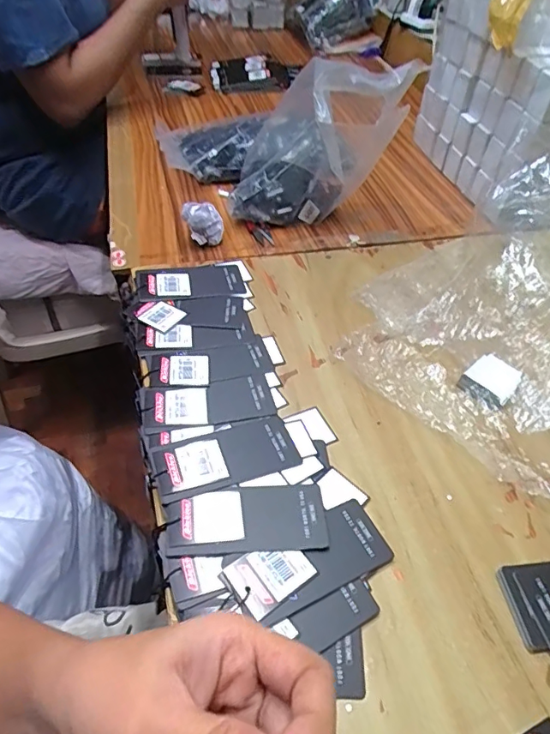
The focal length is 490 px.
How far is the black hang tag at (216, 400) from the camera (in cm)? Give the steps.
Edges: (140, 412), (273, 396)
True size ≈ 11.2 cm
Apparent size = √((273 − 140)² + (412 − 396)²) = 134 px
Depth = focal length × true size ÷ apparent size = 490 × 11.2 ÷ 134 = 41.0 cm
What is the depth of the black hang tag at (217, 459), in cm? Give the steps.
Edges: (154, 479), (291, 438)
True size ≈ 10.9 cm
Apparent size = √((291 − 154)² + (479 − 438)²) = 143 px
Depth = focal length × true size ÷ apparent size = 490 × 10.9 ÷ 143 = 37.3 cm
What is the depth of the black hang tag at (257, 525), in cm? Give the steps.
Edges: (167, 526), (325, 515)
True size ≈ 11.0 cm
Apparent size = √((325 − 167)² + (526 − 515)²) = 158 px
Depth = focal length × true size ÷ apparent size = 490 × 11.0 ÷ 158 = 34.1 cm
